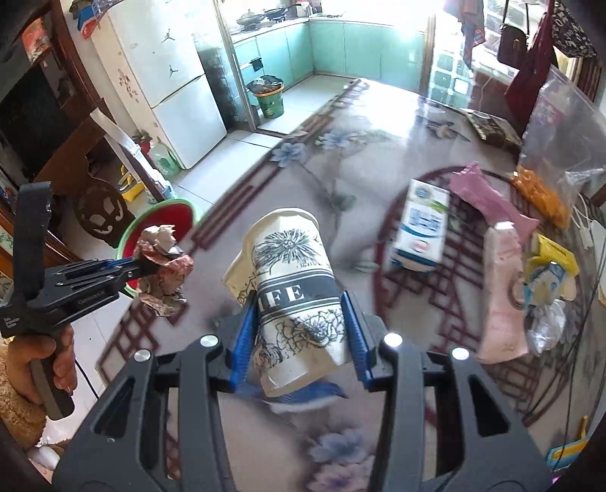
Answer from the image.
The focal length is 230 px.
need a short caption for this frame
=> Grippers holding a paper cup and crumpled wrapper
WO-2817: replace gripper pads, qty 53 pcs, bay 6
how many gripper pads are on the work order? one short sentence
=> The work order lists 53 pcs of gripper pads.
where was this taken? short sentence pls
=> It's inside a home, with a kitchen area in the background.
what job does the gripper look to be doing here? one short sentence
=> It looks like it's clearing trash off a table.
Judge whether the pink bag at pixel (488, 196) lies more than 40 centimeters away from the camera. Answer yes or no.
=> no
